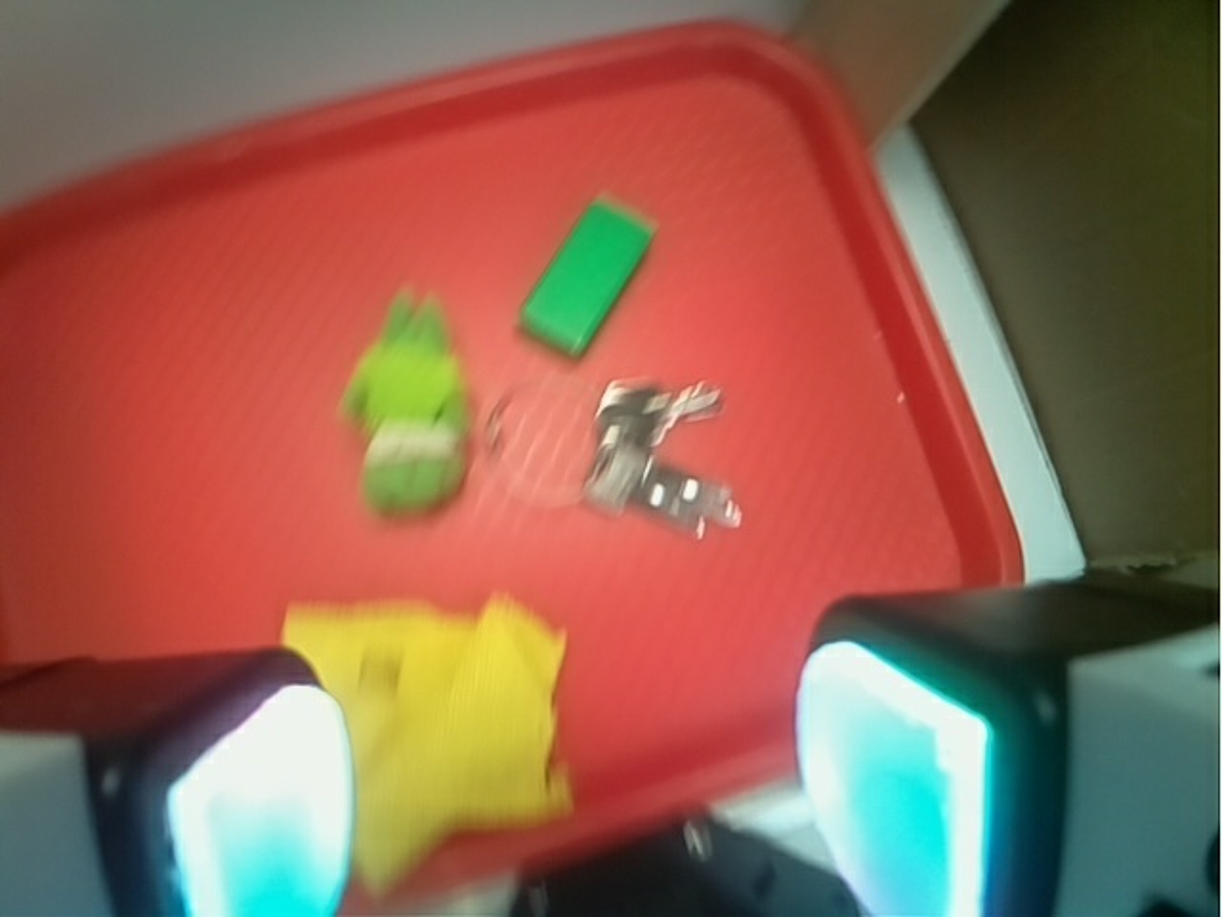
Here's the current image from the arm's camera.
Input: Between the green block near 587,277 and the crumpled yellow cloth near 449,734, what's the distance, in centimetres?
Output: 18.0
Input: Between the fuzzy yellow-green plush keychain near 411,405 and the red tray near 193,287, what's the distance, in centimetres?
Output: 11.7
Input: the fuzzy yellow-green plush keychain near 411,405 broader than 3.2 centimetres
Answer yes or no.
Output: yes
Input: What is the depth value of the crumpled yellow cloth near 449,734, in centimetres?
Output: 22.2
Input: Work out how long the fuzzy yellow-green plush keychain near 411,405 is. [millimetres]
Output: 72
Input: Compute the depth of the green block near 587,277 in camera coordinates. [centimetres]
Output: 25.1
